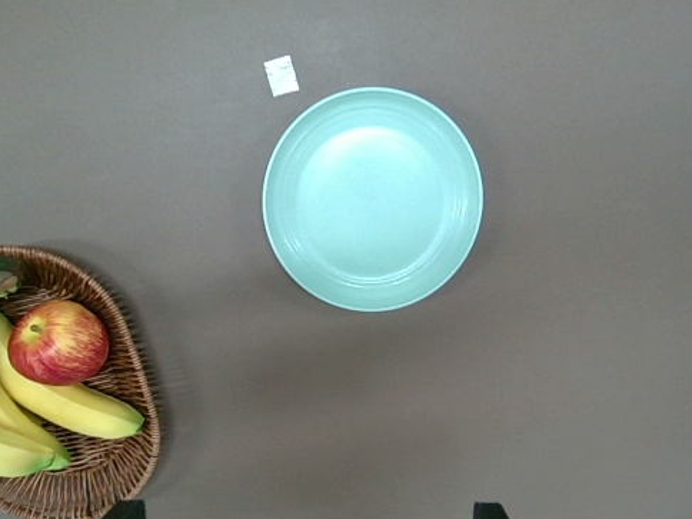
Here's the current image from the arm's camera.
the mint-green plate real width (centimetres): 19.7
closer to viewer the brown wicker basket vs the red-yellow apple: red-yellow apple
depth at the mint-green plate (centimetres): 51.2
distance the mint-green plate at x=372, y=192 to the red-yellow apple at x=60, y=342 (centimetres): 30.0
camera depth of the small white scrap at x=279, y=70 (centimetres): 48.5
